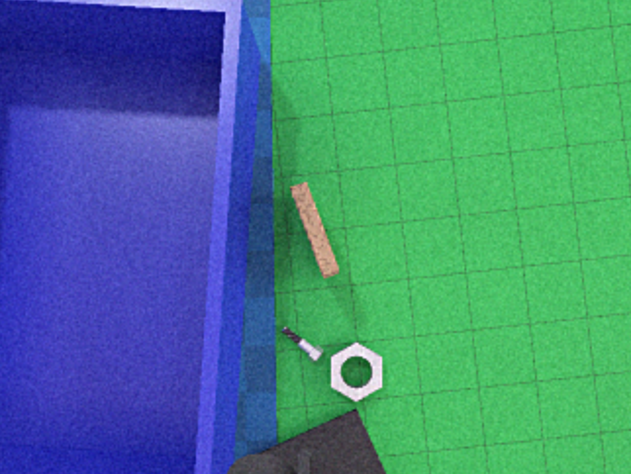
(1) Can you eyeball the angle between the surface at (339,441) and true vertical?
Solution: 90°
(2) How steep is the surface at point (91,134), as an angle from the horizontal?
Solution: 0°
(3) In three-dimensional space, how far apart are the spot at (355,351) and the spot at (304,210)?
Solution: 0.08 metres
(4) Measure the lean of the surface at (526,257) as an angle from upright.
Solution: 90°
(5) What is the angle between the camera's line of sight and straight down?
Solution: 5°
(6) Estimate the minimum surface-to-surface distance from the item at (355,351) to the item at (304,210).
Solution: 0.04 metres
